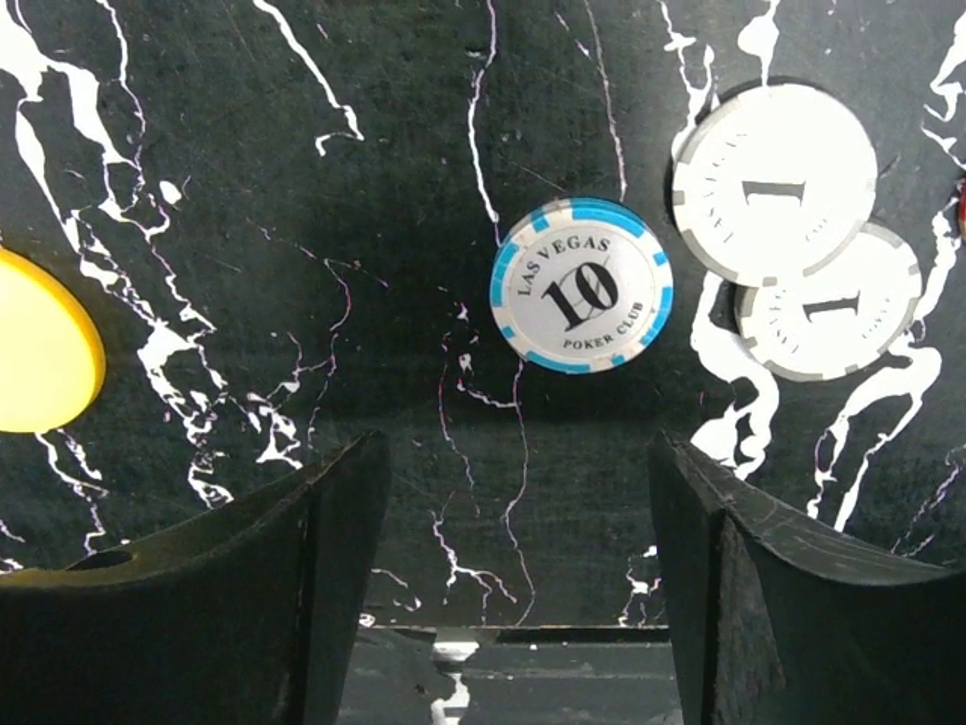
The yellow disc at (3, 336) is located 5 in from the end effector's fingertips.
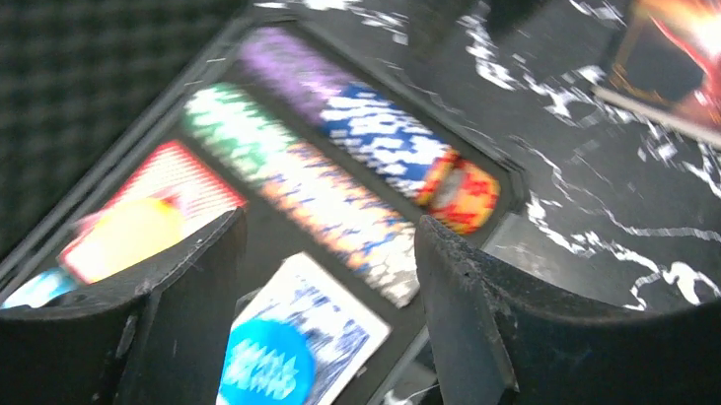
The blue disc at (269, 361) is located 4 in from the end effector's fingertips.
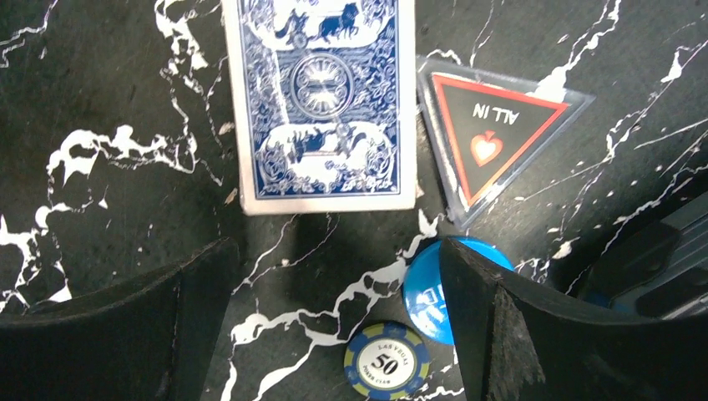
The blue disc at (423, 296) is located 2 in from the end effector's fingertips.
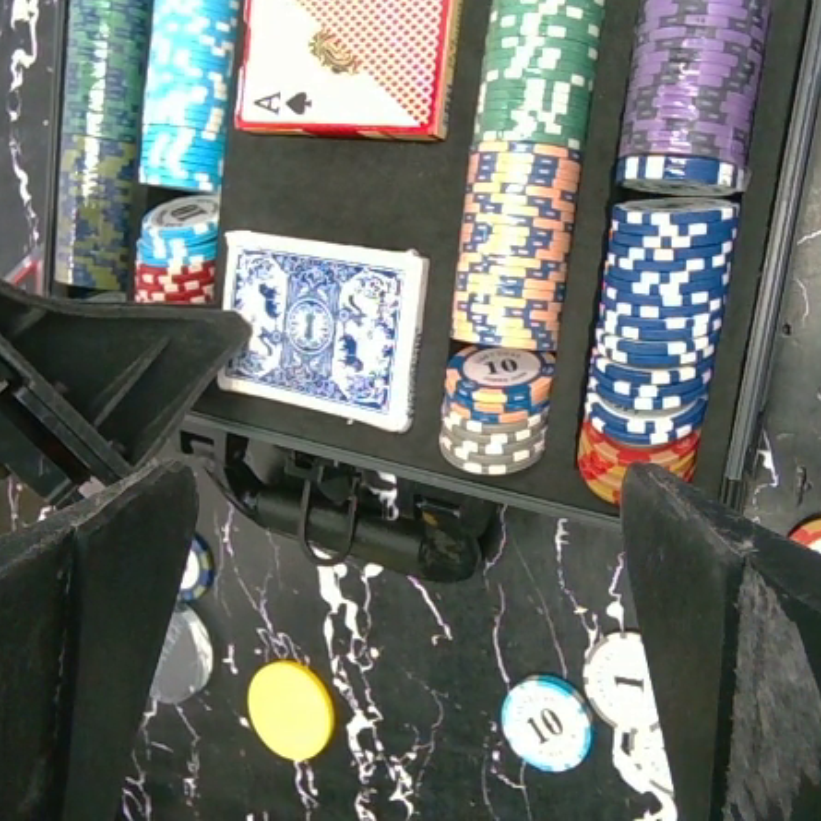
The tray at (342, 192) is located 7 in from the end effector's fingertips.
